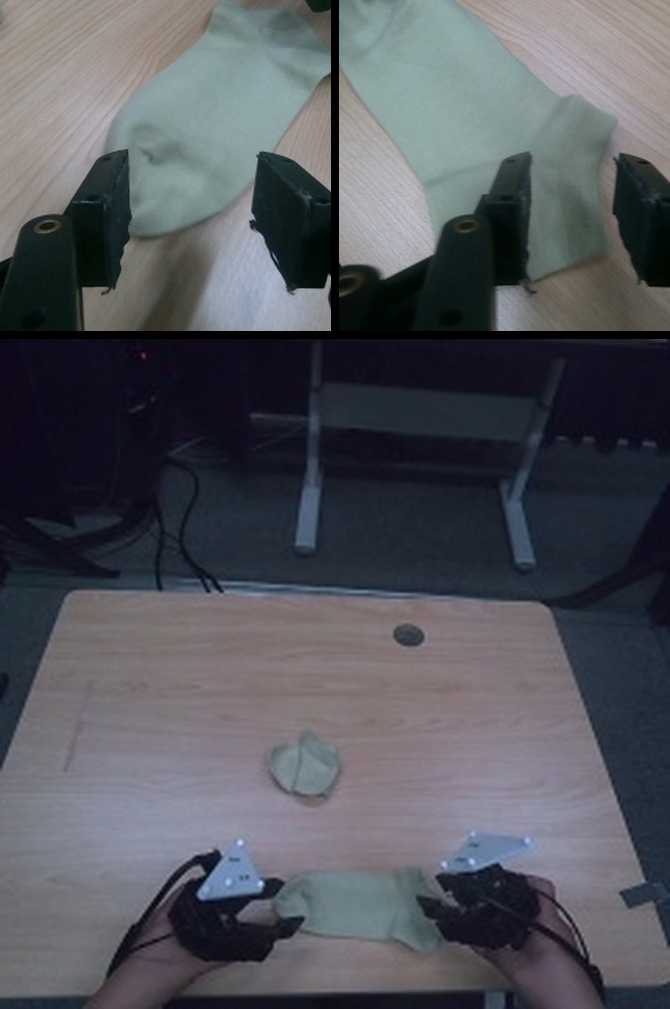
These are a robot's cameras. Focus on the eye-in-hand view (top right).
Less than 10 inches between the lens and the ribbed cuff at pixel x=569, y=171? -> yes
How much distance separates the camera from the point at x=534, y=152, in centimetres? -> 14.4
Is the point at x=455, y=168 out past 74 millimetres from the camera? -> yes
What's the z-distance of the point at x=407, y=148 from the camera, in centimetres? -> 15.4
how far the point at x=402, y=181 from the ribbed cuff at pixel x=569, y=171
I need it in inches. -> 3.1
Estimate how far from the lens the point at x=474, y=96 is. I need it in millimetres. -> 158
